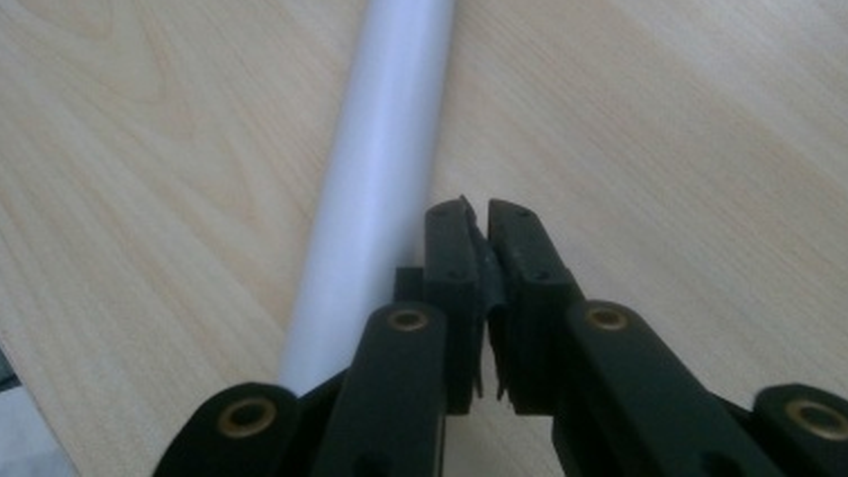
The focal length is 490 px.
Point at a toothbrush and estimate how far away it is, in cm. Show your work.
Position in the image: (390, 140)
Endpoints: (332, 155), (428, 177)
Apparent size = sqrt((428 - 332)**2 + (177 - 155)**2) = 98 px
Physical size ~ 2.6 cm
Distance = focal length * physical size / apparent size = 490 * 2.6 / 98 = 13.0 cm
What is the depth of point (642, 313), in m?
0.12
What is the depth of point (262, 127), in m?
0.14
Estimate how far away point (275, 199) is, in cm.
13.2
